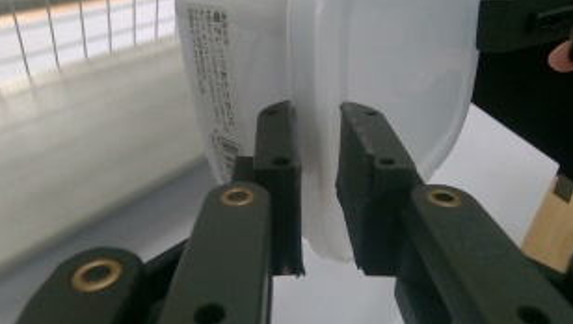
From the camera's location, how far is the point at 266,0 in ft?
0.40

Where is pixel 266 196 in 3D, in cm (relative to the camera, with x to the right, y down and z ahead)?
(-0.4, 0.6, 7.6)

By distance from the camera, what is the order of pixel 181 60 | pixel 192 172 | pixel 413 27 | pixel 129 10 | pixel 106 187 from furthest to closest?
pixel 129 10
pixel 181 60
pixel 192 172
pixel 106 187
pixel 413 27

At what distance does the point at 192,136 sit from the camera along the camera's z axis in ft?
1.13

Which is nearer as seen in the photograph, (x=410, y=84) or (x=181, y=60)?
(x=410, y=84)

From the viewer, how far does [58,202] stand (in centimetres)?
27.7

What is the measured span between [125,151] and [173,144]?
0.04 metres

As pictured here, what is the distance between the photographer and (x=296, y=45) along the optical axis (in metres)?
0.11

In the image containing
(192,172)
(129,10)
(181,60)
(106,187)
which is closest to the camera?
(106,187)

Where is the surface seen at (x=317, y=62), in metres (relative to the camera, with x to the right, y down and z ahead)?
(0.008, -0.027, 0.108)

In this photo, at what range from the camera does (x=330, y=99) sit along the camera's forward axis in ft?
0.38

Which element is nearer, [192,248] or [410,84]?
[192,248]

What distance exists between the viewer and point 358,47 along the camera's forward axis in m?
0.15

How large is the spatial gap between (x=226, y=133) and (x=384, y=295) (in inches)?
8.25

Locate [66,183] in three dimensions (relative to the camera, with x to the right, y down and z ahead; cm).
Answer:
(-15.6, 1.5, 28.7)

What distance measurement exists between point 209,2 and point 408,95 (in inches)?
3.86

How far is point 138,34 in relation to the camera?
0.43m

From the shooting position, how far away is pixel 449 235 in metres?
0.07

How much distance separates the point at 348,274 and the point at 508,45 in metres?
0.20

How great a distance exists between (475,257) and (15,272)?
28.3 cm

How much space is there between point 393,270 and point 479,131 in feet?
1.50

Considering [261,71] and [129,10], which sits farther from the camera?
[129,10]

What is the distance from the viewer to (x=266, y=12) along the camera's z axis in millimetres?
122
